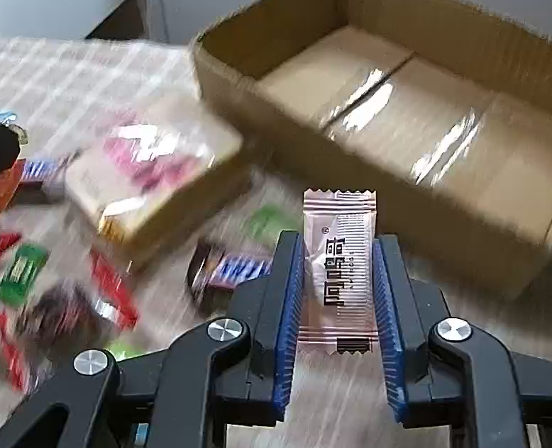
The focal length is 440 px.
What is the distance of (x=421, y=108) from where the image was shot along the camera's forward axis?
0.294 meters

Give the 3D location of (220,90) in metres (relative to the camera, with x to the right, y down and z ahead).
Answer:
(-0.036, -0.083, 0.267)

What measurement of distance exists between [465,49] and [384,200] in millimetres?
168

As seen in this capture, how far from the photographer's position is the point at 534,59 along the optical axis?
10.06 inches

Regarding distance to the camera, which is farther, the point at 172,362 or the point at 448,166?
the point at 448,166

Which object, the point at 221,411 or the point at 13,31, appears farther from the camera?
the point at 13,31

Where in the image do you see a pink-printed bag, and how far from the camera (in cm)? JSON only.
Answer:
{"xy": [160, 176], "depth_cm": 24.9}

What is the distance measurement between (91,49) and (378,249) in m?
0.398

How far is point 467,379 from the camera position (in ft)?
0.218

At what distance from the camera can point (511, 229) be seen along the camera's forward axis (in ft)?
0.539

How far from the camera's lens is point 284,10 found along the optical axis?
31.5 cm

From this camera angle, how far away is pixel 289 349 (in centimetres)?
8.4

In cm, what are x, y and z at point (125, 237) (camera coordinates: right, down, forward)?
(-8.1, 1.0, 22.9)

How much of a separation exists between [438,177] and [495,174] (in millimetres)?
38

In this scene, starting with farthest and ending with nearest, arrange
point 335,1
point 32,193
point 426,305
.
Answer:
1. point 335,1
2. point 32,193
3. point 426,305

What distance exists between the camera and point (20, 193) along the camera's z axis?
28.5 centimetres

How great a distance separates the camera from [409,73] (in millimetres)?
318

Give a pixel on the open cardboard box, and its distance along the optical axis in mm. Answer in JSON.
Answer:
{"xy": [484, 225], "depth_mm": 174}

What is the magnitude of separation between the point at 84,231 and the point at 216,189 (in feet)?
0.317

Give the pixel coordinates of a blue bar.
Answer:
(233, 271)

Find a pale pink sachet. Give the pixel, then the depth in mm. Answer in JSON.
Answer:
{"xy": [339, 266], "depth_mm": 119}
